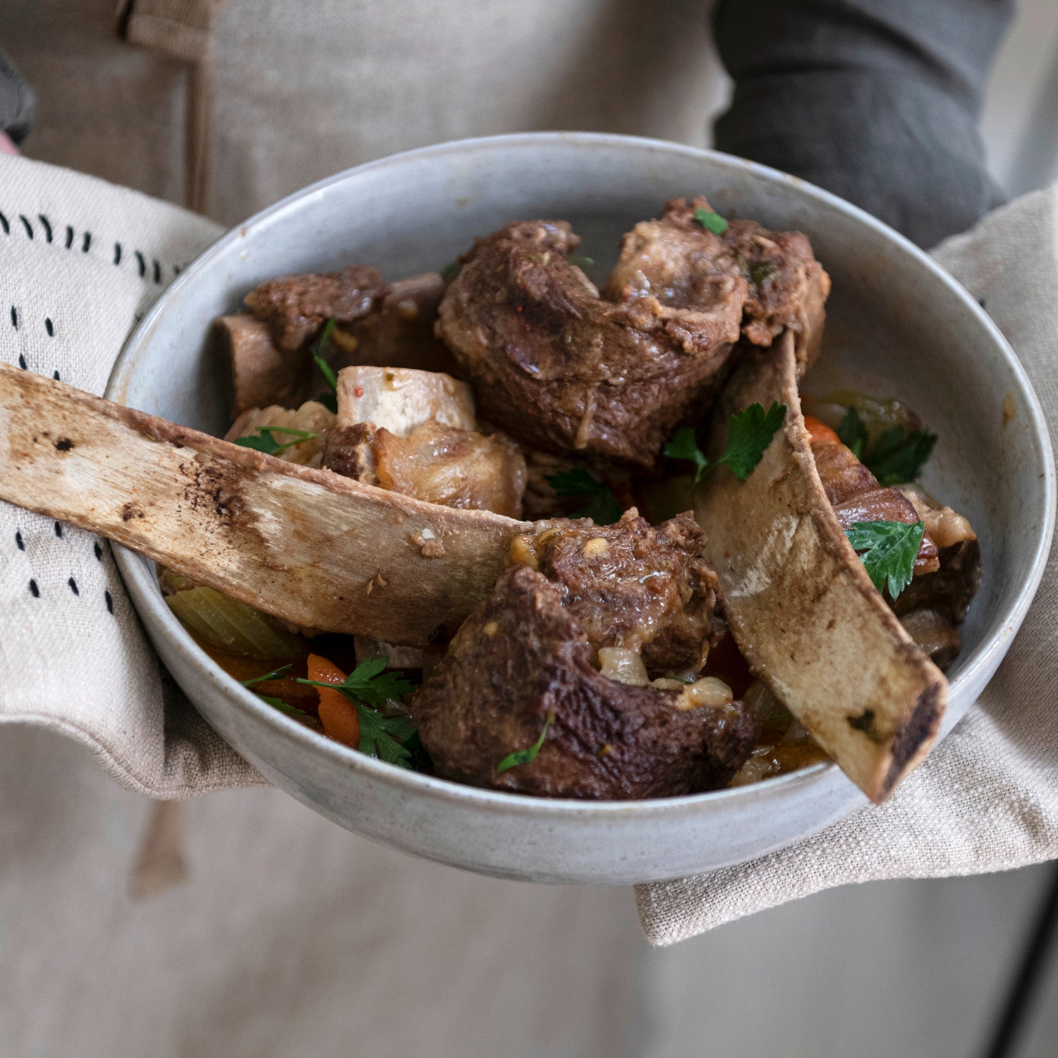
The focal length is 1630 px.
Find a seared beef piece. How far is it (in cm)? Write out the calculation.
Location: (579, 700)
Opposite edges: (436, 668), (738, 769)
Size in the image = √((738 - 436)² + (769 - 668)²) = 318 px
Actual size ≈ 7.4 cm
Distance from the camera = focal length · actual size / size in the image = 1630 · 7.4 / 318 = 37.9 cm
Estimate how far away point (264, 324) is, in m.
0.461
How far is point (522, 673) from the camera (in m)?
0.379
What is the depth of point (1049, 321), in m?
0.477
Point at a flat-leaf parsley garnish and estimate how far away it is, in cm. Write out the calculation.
Location: (738, 444)
Opposite edges: (670, 458), (785, 417)
Size in the image = √((785 - 670)² + (458 - 417)²) = 122 px
Actual size ≈ 3.3 cm
Distance from the camera = focal length · actual size / size in the image = 1630 · 3.3 / 122 = 44.1 cm
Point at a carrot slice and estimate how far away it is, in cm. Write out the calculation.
Location: (334, 702)
Opposite edges: (317, 654), (353, 748)
Size in the image = √((353 - 317)² + (748 - 654)²) = 101 px
Actual size ≈ 2.5 cm
Distance from the camera = focal length · actual size / size in the image = 1630 · 2.5 / 101 = 40.3 cm
